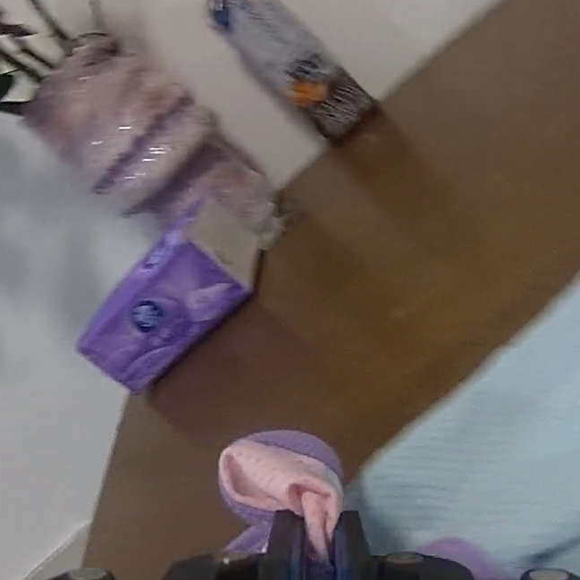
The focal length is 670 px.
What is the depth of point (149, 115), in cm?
53.0
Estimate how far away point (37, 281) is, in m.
0.725
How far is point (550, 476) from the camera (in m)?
0.157
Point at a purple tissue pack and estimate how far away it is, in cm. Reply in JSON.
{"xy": [198, 271], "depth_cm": 46.2}
